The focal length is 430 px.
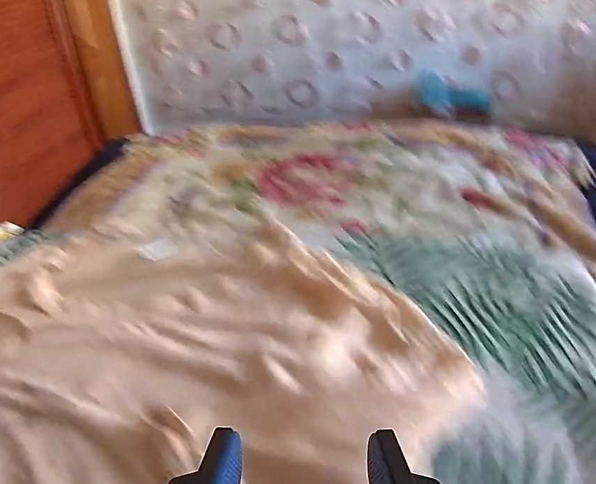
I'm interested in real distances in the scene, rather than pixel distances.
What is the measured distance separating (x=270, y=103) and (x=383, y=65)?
0.56 m

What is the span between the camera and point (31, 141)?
3.322 ft

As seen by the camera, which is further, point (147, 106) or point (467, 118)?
point (147, 106)

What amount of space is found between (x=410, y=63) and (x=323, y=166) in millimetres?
978

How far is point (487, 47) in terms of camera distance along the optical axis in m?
1.67

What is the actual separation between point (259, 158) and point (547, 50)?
4.392ft

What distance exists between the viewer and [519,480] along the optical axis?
0.16m

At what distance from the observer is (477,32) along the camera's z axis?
5.413 ft

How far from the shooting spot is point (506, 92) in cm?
172.3

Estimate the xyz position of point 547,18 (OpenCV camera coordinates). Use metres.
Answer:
(1.011, -1.005, 1.479)

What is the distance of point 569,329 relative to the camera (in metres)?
0.23

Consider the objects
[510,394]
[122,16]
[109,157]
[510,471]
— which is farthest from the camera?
[122,16]

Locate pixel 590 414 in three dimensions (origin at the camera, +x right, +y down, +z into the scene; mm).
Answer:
(152, 81, 180)

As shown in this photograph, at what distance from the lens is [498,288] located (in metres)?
0.27

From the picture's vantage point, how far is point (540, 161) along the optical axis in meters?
1.11

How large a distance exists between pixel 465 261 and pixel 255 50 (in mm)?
1922

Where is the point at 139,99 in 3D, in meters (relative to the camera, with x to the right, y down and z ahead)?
(-0.839, -0.807, 2.219)

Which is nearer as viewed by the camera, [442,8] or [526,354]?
[526,354]

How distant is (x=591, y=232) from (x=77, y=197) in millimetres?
1288

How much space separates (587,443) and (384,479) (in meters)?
0.15

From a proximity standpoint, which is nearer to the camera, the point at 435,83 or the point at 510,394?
the point at 510,394

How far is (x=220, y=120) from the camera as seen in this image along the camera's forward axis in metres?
2.20

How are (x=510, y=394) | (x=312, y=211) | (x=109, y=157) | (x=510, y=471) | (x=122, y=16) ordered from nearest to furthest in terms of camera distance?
(x=510, y=471) < (x=510, y=394) < (x=312, y=211) < (x=109, y=157) < (x=122, y=16)
